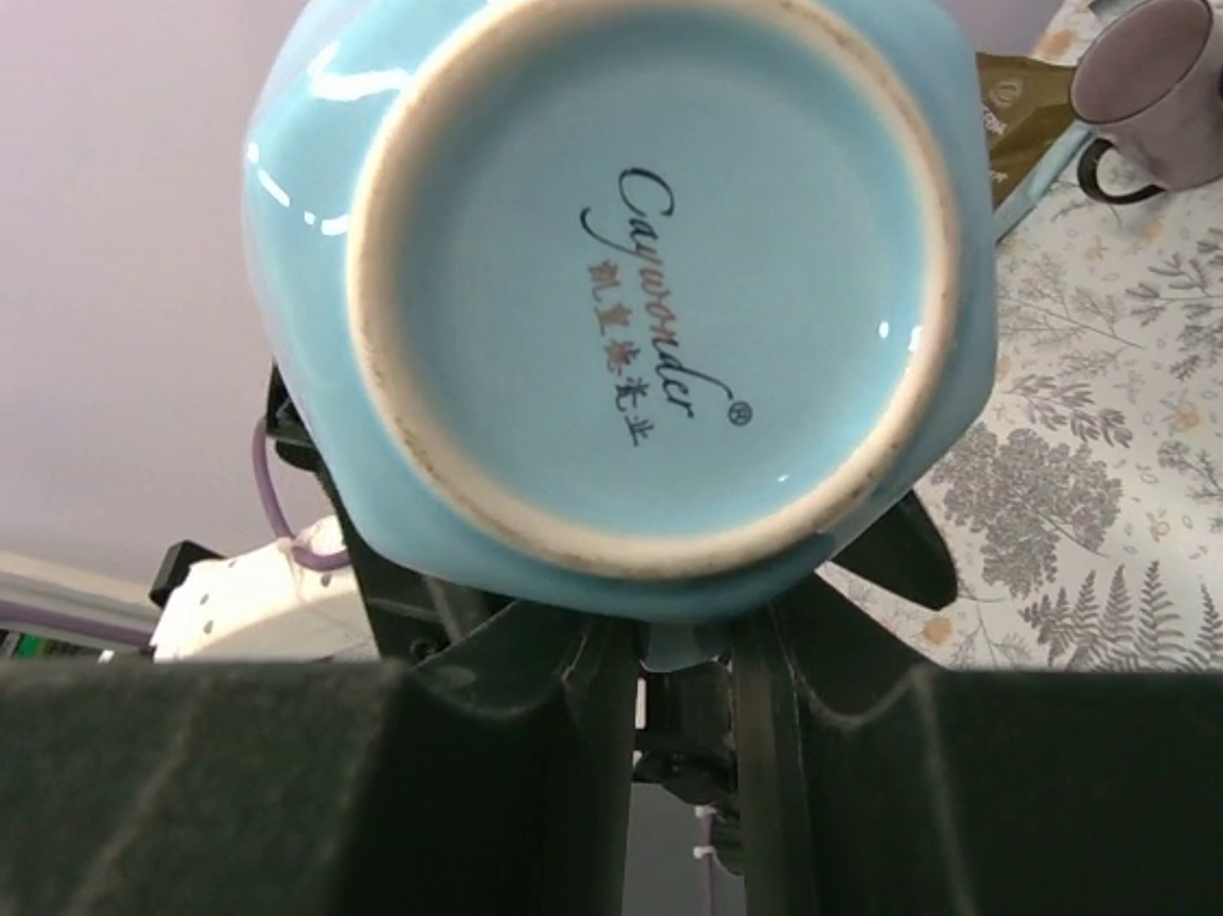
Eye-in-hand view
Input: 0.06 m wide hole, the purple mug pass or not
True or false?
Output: False.
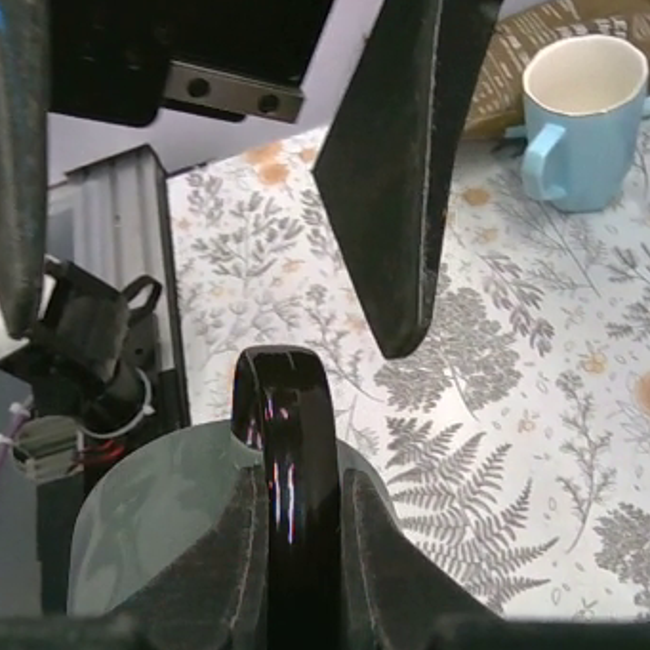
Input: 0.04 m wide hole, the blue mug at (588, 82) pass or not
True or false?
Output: False.
